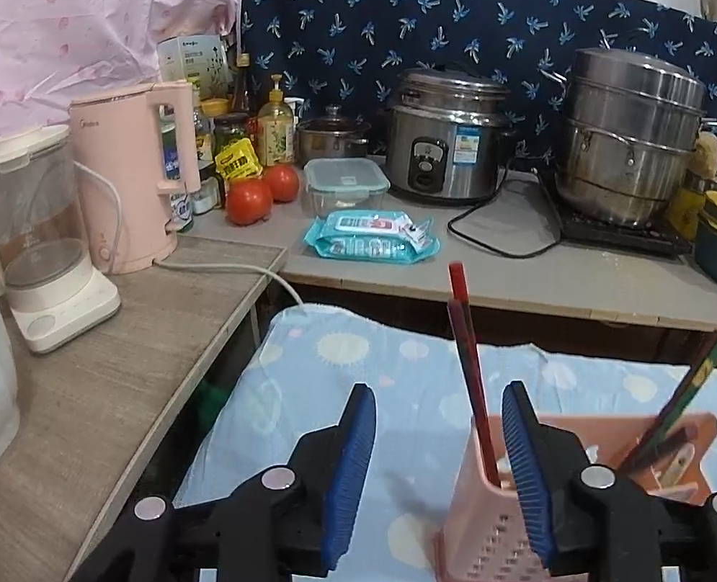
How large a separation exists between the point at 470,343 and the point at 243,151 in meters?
0.798

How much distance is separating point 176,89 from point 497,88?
23.15 inches

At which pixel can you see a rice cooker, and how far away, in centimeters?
(443, 142), 78.1 centimeters

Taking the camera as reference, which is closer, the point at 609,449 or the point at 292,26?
the point at 609,449

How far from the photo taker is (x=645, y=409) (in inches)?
16.38

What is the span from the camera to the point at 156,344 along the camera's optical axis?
1.458 feet

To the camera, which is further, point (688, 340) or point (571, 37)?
point (571, 37)

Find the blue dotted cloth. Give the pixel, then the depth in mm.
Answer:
(393,387), 461 mm

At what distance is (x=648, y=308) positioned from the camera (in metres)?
0.568

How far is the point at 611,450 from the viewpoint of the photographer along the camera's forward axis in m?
0.254

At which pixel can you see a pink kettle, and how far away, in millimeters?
(126,185), 514 millimeters

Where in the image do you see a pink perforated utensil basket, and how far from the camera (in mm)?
[508, 538], 219 mm

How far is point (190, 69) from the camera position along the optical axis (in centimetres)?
88.9

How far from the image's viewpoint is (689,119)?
58.5 cm

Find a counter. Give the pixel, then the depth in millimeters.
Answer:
(544, 279), 634 millimeters

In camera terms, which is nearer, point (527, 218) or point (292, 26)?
point (527, 218)

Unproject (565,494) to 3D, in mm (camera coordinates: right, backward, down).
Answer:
(37, -71, 39)

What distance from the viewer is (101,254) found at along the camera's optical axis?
1.769 ft

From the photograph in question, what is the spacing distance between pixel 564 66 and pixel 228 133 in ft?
2.626

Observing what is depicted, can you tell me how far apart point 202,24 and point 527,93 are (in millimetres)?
837

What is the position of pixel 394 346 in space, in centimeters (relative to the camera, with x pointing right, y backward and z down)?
(4.2, -52.1, 6.5)

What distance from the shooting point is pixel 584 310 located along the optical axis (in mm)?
568
